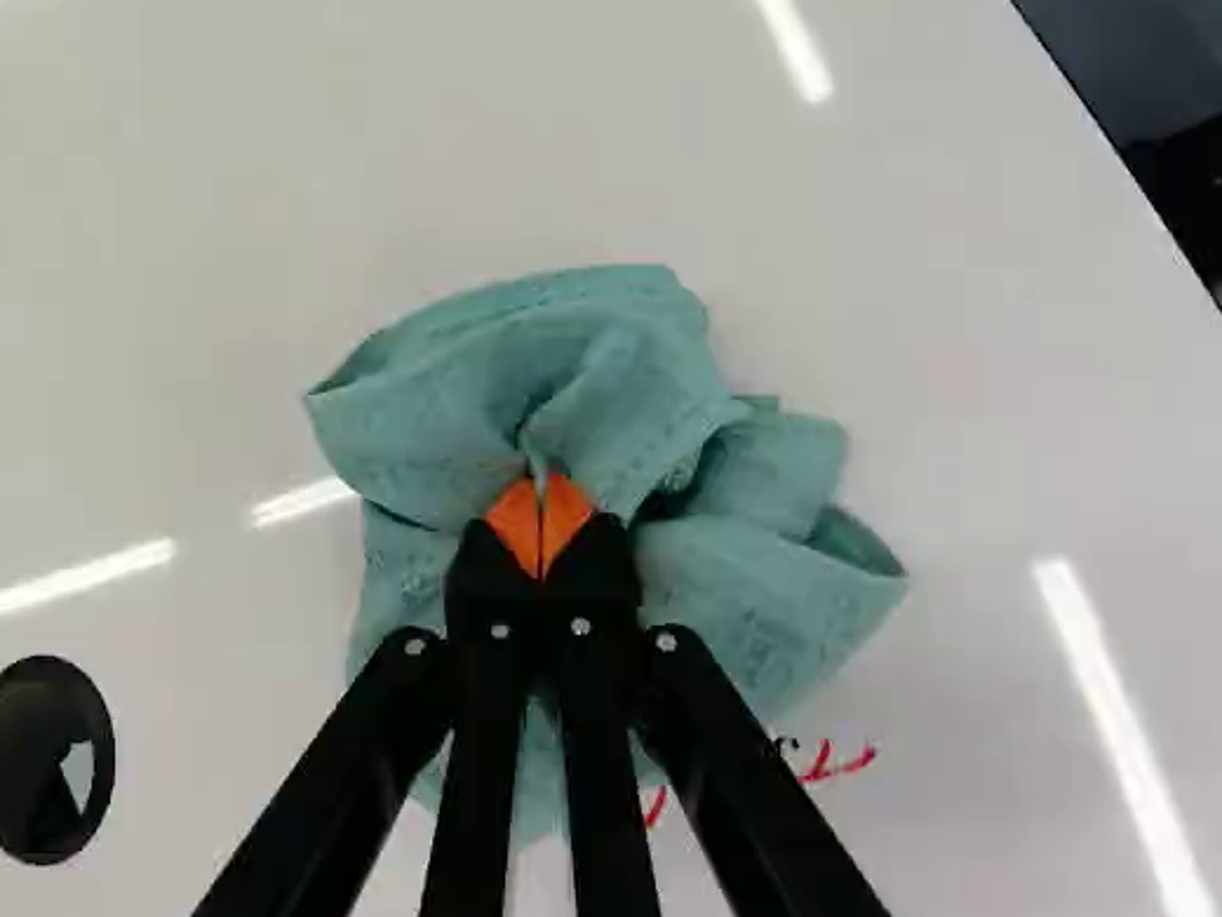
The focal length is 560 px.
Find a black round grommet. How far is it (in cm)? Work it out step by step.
Position in the image: (41, 760)
Edges: (39, 657), (39, 866)
Apparent span = 866 - 657 = 209 px
True span ≈ 8.6 cm
Distance from the camera = focal length × true span / apparent span = 560 × 8.6 / 209 = 23.0 cm
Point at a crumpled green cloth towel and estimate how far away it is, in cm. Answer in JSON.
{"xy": [586, 370], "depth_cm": 17.4}
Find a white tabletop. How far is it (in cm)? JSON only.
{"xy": [236, 125], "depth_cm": 27.7}
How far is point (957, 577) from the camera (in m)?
0.185
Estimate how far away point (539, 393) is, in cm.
18.2
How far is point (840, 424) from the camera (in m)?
0.201
